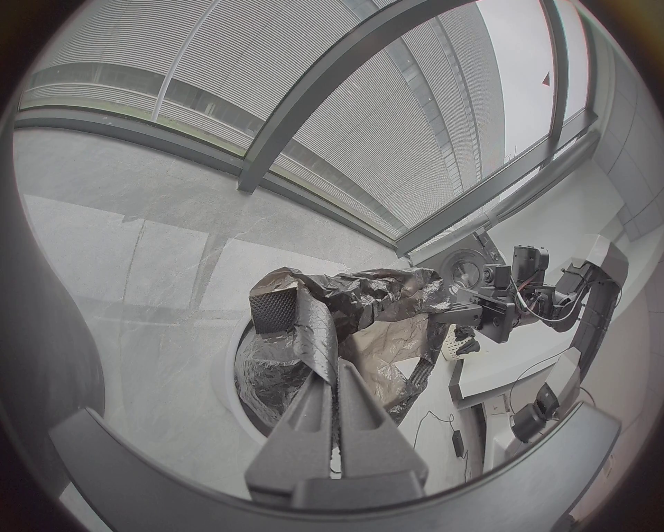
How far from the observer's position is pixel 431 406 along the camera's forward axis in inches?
33.83

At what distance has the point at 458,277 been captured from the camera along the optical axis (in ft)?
4.793

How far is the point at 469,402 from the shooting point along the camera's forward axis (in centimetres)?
105.1

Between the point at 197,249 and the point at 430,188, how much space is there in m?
1.383

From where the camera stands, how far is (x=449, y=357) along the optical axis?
1348 mm

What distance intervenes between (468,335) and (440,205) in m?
1.136

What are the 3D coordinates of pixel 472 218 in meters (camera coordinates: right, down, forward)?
(1.435, -0.496, 1.528)

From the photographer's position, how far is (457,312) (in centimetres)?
19.6

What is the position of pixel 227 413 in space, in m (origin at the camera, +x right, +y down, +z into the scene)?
(-0.224, 0.307, 0.276)

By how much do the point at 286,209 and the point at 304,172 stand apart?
0.200 m

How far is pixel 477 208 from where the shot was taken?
1.244 metres

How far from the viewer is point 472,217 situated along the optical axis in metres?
1.513

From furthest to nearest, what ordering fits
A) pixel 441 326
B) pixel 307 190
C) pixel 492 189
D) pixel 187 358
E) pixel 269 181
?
1. pixel 492 189
2. pixel 307 190
3. pixel 269 181
4. pixel 187 358
5. pixel 441 326

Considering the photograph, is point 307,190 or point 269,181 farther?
point 307,190

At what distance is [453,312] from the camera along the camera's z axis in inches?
7.72

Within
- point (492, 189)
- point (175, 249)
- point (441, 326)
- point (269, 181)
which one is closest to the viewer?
point (441, 326)

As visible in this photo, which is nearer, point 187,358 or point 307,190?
point 187,358

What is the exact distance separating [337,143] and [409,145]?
1.289ft

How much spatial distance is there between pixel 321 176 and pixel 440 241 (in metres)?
1.479

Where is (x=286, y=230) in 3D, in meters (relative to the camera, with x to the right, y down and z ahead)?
(-0.191, -0.145, 0.703)

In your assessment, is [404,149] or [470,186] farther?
[470,186]

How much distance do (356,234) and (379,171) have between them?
44.1 cm

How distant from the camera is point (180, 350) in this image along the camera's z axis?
276 mm
